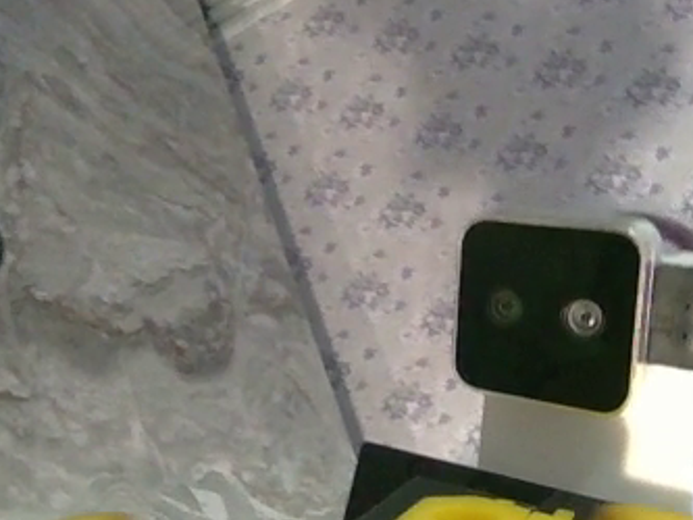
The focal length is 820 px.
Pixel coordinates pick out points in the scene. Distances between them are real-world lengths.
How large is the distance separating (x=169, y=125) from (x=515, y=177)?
326 millimetres

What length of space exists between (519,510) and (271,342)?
0.502 metres

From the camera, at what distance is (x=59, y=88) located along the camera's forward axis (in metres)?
0.531

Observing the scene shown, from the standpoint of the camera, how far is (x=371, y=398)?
79.5 cm

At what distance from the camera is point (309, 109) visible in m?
0.869

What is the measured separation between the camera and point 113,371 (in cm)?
45.6

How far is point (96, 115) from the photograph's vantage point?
55.9 centimetres

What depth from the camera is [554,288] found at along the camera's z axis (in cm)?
18.0

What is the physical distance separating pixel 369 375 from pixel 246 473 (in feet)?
0.918

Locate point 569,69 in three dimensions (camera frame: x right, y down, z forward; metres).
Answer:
(0.211, -0.180, 0.768)

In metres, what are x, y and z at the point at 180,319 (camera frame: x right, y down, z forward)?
(-0.110, 0.039, 0.542)

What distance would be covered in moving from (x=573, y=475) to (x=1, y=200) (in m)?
0.349

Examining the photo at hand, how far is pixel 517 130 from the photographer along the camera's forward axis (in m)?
0.779

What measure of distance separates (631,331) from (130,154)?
18.31 inches

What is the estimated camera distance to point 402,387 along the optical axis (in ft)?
2.578

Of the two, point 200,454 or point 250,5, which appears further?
point 250,5

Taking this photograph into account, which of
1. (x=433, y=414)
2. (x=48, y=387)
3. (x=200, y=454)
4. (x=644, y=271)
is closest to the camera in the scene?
(x=644, y=271)

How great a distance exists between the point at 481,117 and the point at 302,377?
0.313 metres

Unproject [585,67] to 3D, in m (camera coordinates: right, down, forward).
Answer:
(0.225, -0.181, 0.762)

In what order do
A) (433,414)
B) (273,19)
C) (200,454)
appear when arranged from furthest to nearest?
1. (273,19)
2. (433,414)
3. (200,454)

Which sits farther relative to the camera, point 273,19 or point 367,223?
point 273,19

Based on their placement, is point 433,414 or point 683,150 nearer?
point 683,150

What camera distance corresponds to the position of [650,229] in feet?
0.580
